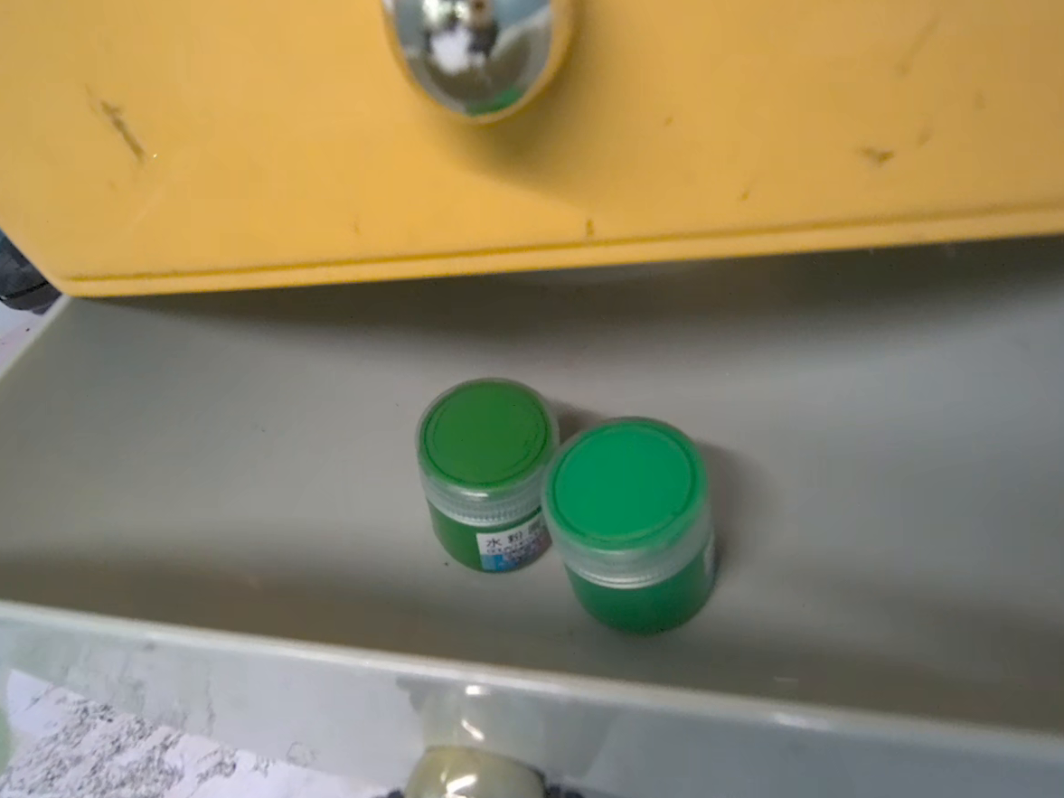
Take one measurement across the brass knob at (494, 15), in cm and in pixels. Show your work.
Actual size: about 2.2 cm
Opposite edges: (385, 15), (575, 15)
Size in the image = 575 - 385 = 190 px
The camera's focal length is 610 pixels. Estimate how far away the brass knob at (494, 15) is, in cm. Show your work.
Distance = focal length * actual size / size in the image = 610 * 2.2 / 190 = 7.1 cm
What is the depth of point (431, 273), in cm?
11.0
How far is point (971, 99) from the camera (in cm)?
7.5
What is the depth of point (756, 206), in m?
0.089
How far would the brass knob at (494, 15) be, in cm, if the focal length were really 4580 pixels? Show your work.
Distance = focal length * actual size / size in the image = 4580 * 2.2 / 190 = 53.0 cm
